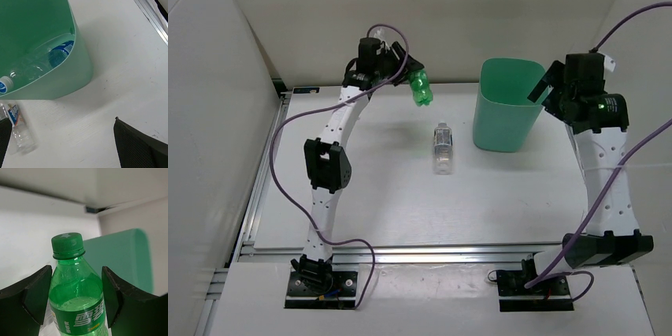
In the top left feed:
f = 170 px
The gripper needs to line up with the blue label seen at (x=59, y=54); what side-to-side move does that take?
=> It's 0.7 in left.
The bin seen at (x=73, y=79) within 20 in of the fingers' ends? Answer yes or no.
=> Yes.
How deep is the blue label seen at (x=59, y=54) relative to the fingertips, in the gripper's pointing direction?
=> Around 9.5 in forward.
